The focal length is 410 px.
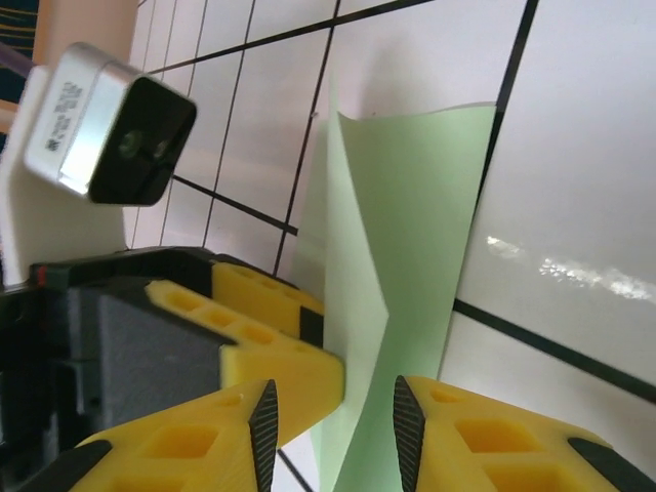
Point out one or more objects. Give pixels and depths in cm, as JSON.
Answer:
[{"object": "worktop", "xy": [574, 154], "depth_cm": 10.2}]

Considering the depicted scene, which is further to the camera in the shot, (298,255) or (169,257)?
(298,255)

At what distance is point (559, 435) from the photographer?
0.063 m

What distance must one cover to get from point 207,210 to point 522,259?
22.7cm

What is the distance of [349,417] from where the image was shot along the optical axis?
0.410 feet

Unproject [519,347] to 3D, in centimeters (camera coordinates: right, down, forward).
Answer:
(5.2, 2.6, 10.8)

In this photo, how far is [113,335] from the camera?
0.340 ft

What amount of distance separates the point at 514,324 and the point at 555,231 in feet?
0.089

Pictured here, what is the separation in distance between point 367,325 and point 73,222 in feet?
0.345

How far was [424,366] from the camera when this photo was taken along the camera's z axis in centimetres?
13.1

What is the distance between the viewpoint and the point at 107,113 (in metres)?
0.112

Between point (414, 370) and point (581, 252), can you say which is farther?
point (414, 370)

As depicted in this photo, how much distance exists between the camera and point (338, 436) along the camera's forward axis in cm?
13.0

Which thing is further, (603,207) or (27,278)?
(27,278)

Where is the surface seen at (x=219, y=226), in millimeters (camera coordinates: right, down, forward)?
(-72, -16, 269)

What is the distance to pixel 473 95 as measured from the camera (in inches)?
4.99

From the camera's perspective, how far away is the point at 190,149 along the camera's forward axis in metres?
0.329

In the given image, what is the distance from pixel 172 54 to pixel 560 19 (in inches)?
15.27
